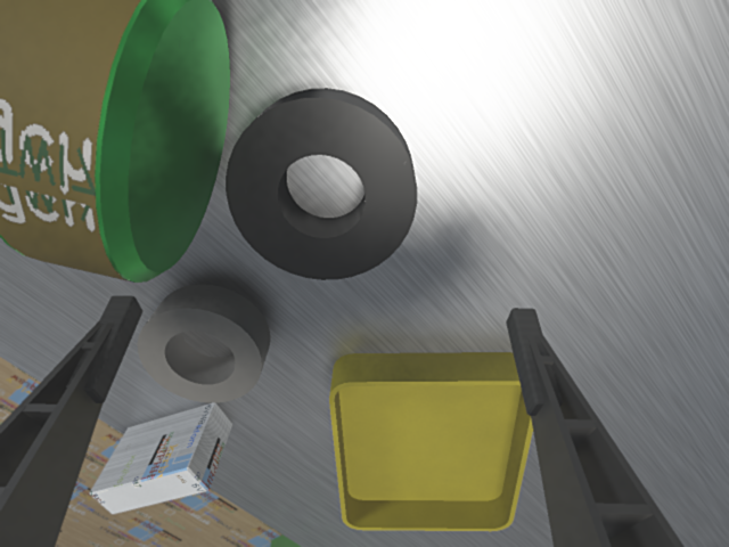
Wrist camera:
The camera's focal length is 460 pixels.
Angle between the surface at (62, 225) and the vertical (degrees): 75
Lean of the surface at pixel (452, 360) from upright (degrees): 0
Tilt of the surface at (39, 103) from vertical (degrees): 69
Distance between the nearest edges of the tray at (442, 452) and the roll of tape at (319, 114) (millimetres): 55
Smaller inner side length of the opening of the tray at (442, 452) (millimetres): 93
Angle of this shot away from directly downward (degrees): 31
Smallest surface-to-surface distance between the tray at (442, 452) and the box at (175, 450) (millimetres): 59
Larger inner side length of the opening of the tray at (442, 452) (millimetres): 114
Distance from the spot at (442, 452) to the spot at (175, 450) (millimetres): 143
